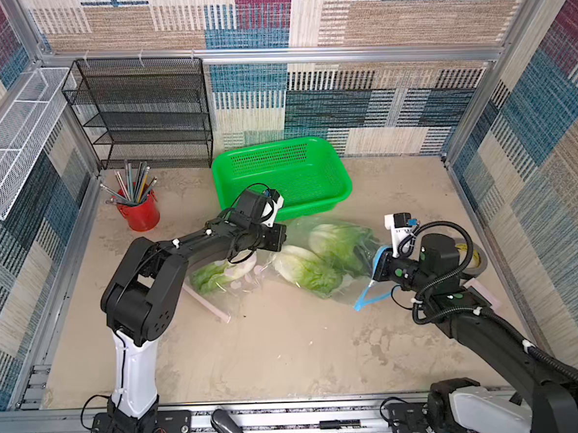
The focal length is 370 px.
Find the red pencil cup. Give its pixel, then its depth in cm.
(143, 216), 106.0 cm
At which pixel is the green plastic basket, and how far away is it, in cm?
(305, 174), 119.0 cm
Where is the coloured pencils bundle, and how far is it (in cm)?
(140, 189), 102.3 cm
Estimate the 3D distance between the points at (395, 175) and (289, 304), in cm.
55.8
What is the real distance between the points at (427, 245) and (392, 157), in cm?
64.8
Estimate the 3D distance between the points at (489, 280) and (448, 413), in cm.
43.0
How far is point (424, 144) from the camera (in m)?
1.236
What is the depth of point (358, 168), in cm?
121.3
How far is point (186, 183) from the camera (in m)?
1.179
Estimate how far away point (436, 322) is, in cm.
63.6
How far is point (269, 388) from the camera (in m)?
0.802
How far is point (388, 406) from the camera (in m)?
0.771
